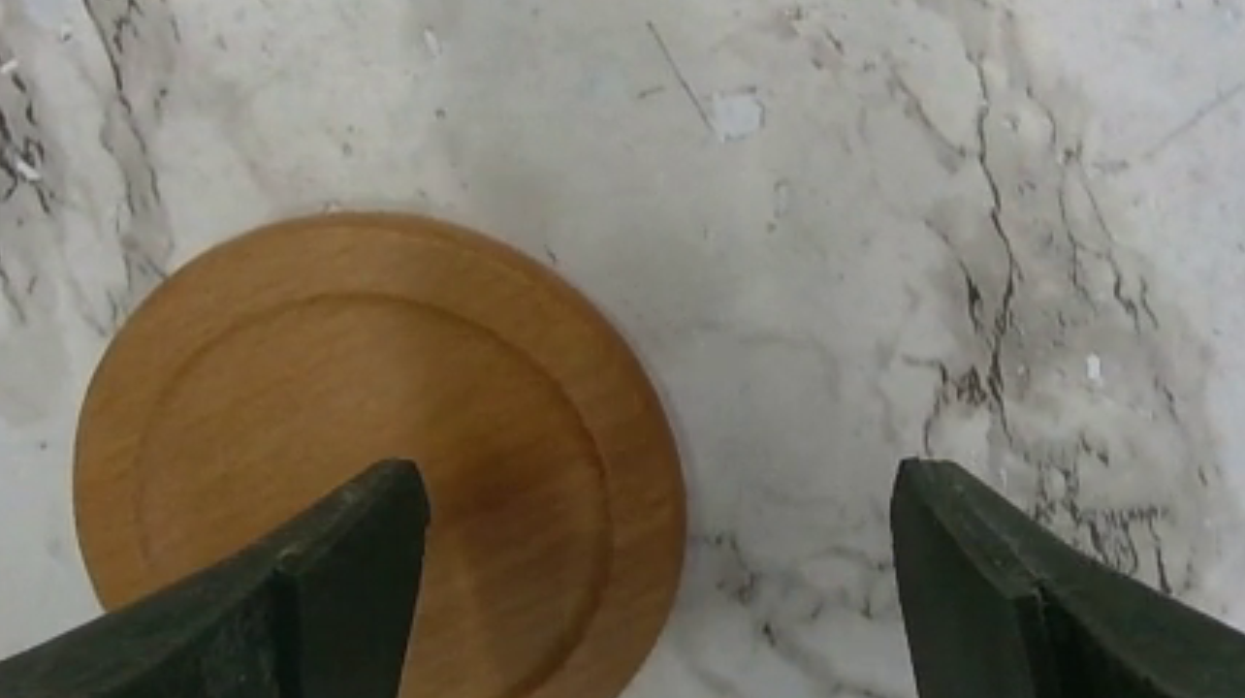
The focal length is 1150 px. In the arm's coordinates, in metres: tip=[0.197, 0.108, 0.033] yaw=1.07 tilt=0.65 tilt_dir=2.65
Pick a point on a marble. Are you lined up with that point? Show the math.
Marble: pixel (946, 27)
Going straight down, the gripper lands at: (660, 443)
Gap right in the picture ≈ 0.039 m
Gap up in the picture ≈ 0.058 m
Picture right, in the arm's axes = (cos(yaw), sin(yaw)) = (cos(1.07), sin(1.07)) = (0.480, 0.877)
Picture up, in the arm's axes = (-sin(yaw), cos(yaw)) = (-0.877, 0.480)
Move = gap right · picture right + gap up · picture up = 0.039 · (0.480, 0.877) + 0.058 · (-0.877, 0.480) = (-0.032, 0.062) m
New position = tip + move = (0.197, 0.108) + (-0.032, 0.062) = (0.165, 0.170) m
Length of the move = √((-0.032)² + 0.062²) = 0.070 m
Lined up (within 0.02 m)? 0.070 ≥ 0.02, so no
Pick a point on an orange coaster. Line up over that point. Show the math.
Orange coaster: pixel (327, 347)
Going straight down, the gripper lands at: (660, 443)
Gap right in the picture ≈ -0.047 m
Gap up in the picture ≈ 0.014 m
Picture right, in the arm's axes = (cos(yaw), sin(yaw)) = (cos(1.07), sin(1.07)) = (0.480, 0.877)
Picture up, in the arm's axes = (-sin(yaw), cos(yaw)) = (-0.877, 0.480)
Move = gap right · picture right + gap up · picture up = -0.047 · (0.480, 0.877) + 0.014 · (-0.877, 0.480) = (-0.035, -0.034) m
New position = tip + move = (0.197, 0.108) + (-0.035, -0.034) = (0.162, 0.074) m
Length of the move = √((-0.035)² + (-0.034)²) = 0.049 m
Lined up before moving (within 0.02 m)? 0.049 ≥ 0.02, so no
